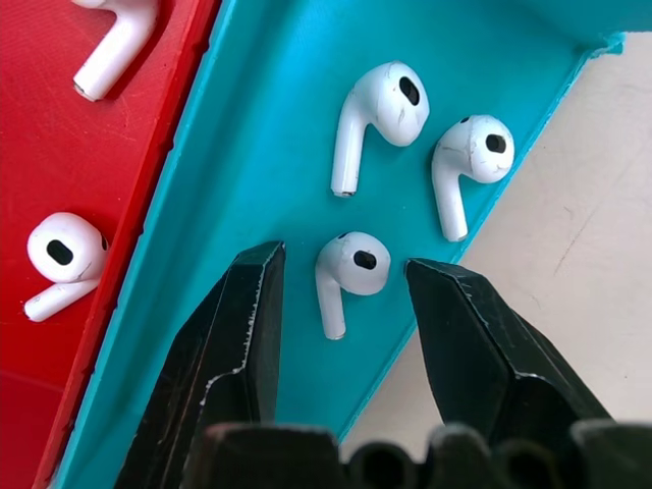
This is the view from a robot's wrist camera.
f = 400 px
More than 6.2 cm between the camera and the tray near (254, 131)?
Answer:
yes
So is point (526, 186) further from the camera than 8.5 cm, would you say?
Answer:
yes
Need depth of point (364, 111) from the camera. [centimeters]
Answer:
Its depth is about 9.1 cm.
the depth at point (427, 114) in centimeters?
Answer:
Depth: 9.3 cm.
For the log: distance between point (317, 55) and the tray near (254, 131) in centimeters?
Answer:
2.3 cm or so.
How far away does point (198, 202) sit from the point where this was shot in centimeters?
Answer:
The depth is 9.8 cm.
How far away does point (317, 55) sit from the point where this was shot in centimeters?
Answer:
Somewhere near 9.3 cm.
What's the depth of point (91, 180) in this frame in centimeters?
Answer:
It's about 9.9 cm away.
